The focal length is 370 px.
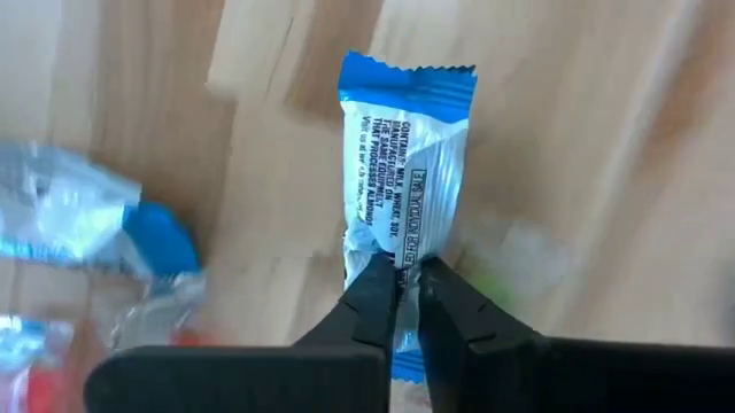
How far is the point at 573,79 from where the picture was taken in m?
0.11

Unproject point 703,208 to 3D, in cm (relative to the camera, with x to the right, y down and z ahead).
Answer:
(10.7, 0.0, 11.8)

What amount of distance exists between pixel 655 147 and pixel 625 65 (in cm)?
2.7

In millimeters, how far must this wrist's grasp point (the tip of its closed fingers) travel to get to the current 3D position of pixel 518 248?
39

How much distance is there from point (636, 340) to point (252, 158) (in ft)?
0.46

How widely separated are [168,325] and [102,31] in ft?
0.29

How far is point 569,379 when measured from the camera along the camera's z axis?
35mm

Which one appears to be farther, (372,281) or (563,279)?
(563,279)

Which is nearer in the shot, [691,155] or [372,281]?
[372,281]

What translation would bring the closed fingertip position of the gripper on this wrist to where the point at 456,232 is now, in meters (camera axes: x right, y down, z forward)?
(0.017, -0.012, 0.007)

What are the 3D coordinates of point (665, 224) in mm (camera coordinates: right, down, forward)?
(95, 5, 118)

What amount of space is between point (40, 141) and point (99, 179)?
0.092ft

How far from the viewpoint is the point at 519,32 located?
0.350 feet

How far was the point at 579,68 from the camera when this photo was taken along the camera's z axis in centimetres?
10.9

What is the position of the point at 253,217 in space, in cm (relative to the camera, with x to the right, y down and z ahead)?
(-3.6, 0.2, 11.5)

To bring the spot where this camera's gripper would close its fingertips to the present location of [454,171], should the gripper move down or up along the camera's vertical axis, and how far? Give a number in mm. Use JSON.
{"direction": "up", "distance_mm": 28}

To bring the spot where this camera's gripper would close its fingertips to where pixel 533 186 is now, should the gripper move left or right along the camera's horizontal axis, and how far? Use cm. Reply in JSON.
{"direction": "right", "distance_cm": 4.1}

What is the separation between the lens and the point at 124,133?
0.11 m

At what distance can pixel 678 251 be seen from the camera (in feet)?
0.40

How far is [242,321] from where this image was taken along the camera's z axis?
0.392ft

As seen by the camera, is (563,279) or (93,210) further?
(563,279)

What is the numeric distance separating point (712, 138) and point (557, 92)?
2.04 inches

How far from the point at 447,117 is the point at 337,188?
0.141 feet

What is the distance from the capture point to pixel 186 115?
0.357 feet

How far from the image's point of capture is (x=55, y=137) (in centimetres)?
10.9
